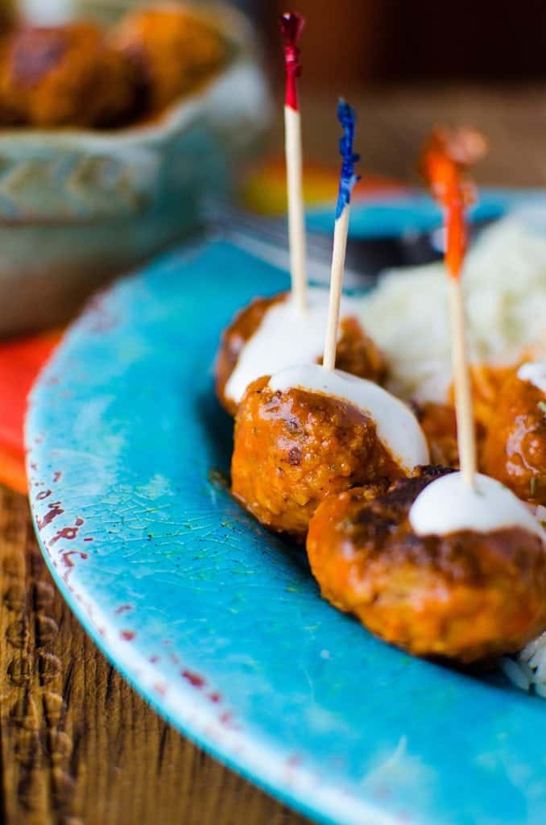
Query: To pick up the buffalo chicken meatball located at column 312, row 449, how wide is it across, in metres? Just the number.
Result: 0.037
